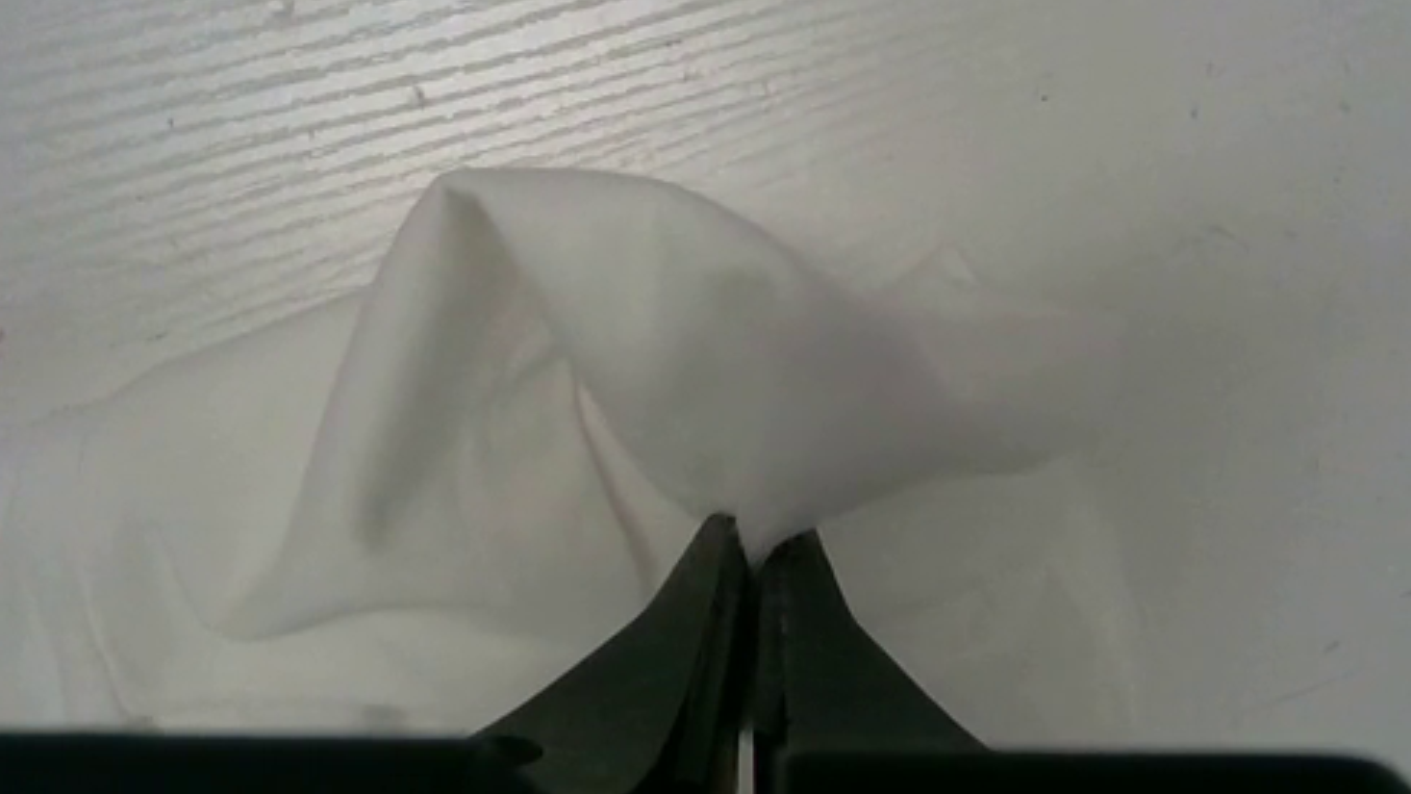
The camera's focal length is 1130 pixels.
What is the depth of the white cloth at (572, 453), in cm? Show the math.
Actual size ≈ 16.9 cm
Edge pixels: (2, 448), (1043, 458)
Size in pixels = √((1043 - 2)² + (458 - 448)²) = 1041 px
Depth = focal length × actual size / size in pixels = 1130 × 16.9 / 1041 = 18.3 cm
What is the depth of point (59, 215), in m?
0.173
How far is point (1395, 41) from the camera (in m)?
0.193
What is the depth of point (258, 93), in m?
0.174
